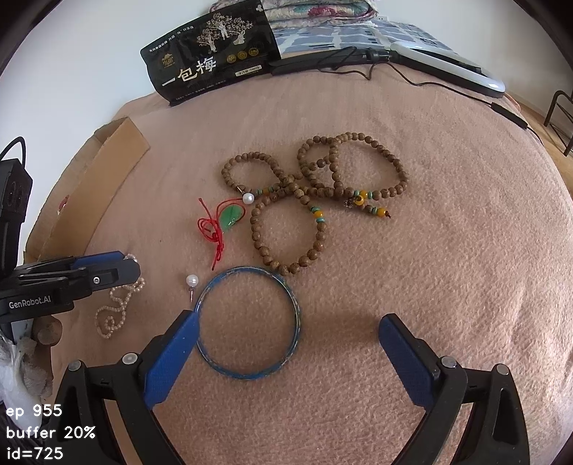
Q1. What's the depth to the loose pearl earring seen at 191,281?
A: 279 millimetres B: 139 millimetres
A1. B: 139 millimetres

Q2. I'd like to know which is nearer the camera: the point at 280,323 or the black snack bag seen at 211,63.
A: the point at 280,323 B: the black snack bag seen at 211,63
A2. A: the point at 280,323

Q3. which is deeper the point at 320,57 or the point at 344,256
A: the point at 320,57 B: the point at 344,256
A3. A: the point at 320,57

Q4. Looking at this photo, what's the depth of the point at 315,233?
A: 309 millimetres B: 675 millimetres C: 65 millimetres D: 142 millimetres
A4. D: 142 millimetres

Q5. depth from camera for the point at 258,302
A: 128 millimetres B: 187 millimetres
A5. A: 128 millimetres

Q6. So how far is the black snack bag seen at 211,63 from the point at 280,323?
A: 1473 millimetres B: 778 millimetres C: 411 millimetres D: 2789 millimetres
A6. C: 411 millimetres

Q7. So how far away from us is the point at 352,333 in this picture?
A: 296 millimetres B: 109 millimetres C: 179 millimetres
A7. B: 109 millimetres

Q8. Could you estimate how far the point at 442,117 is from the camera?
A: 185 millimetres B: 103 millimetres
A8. A: 185 millimetres

